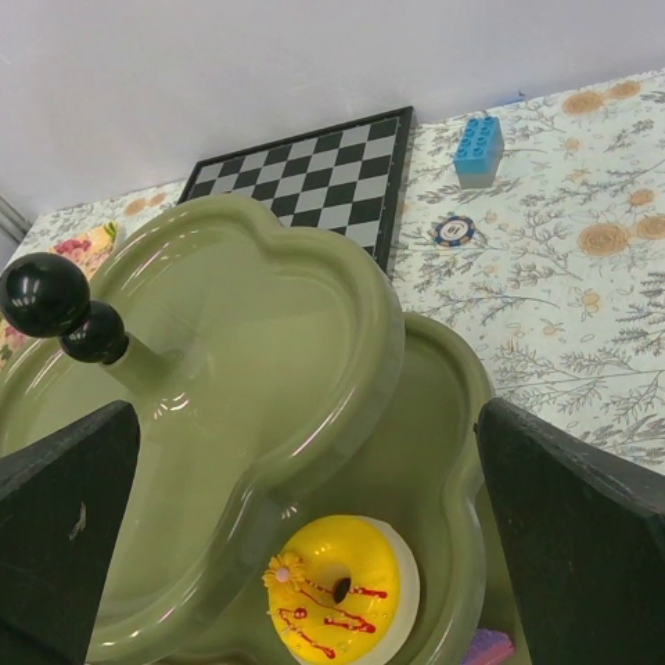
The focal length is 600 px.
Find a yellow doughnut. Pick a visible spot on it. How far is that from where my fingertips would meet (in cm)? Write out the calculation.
Where the fingertips would meet: pixel (307, 413), depth ≈ 14.9 cm
Yellow doughnut: pixel (342, 574), depth ≈ 26.5 cm
Forward = object depth - fingertip depth = 26.5 - 14.9 = 11.6 cm
Right of the fingertips ≈ 1.5 cm
Down from the fingertips ≈ 8.6 cm
Total distance = √(forward² + right² + down²) = √(11.6² + 1.5² + 8.6²) = 14.5 cm
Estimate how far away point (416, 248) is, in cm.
59.6
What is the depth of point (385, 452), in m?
0.30
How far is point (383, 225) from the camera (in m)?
0.61
